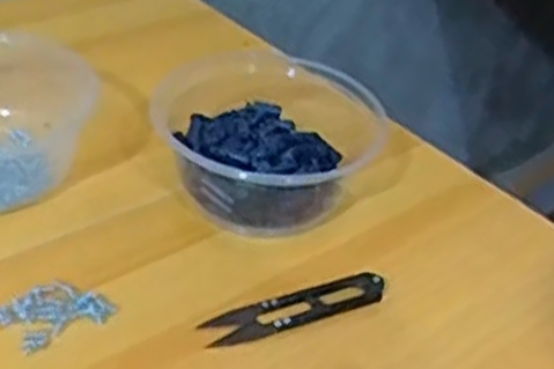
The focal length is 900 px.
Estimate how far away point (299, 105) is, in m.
0.532
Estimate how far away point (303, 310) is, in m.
0.457
